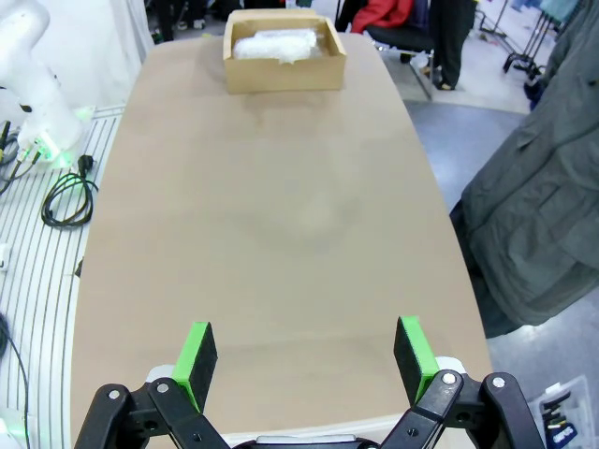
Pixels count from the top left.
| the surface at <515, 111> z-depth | 226.5 centimeters. |
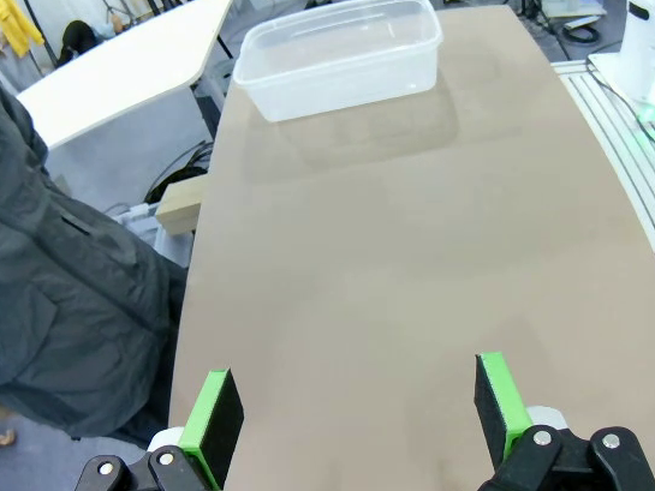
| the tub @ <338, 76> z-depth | 62.1 centimeters. |
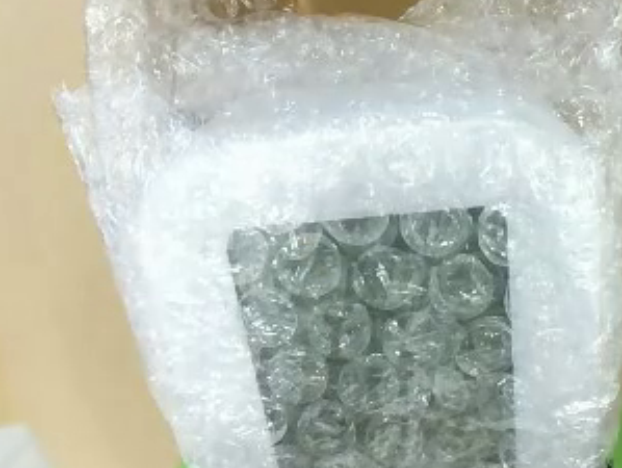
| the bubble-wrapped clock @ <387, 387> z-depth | 10.8 centimeters. |
